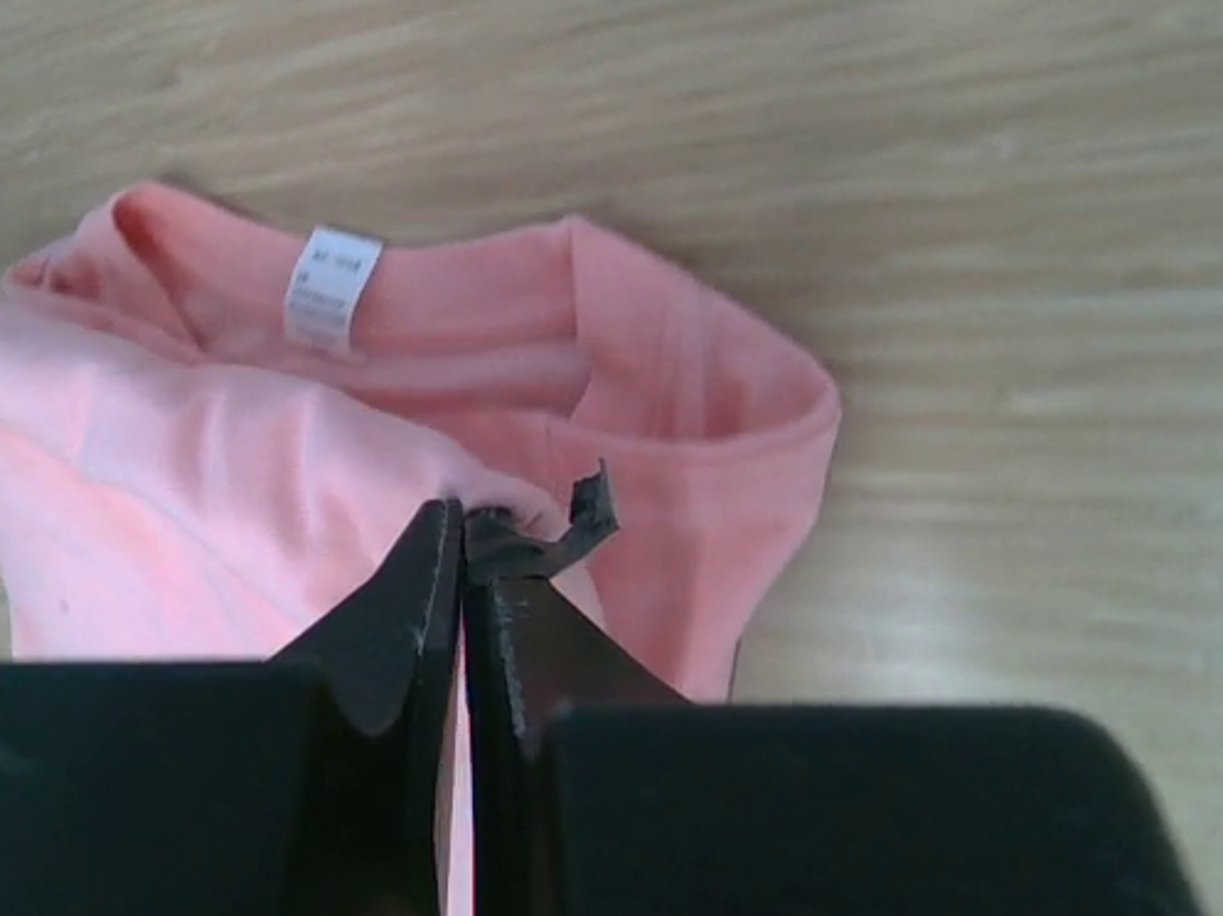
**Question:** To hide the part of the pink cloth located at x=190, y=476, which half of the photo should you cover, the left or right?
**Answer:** left

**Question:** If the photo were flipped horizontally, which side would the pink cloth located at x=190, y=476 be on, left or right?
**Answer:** right

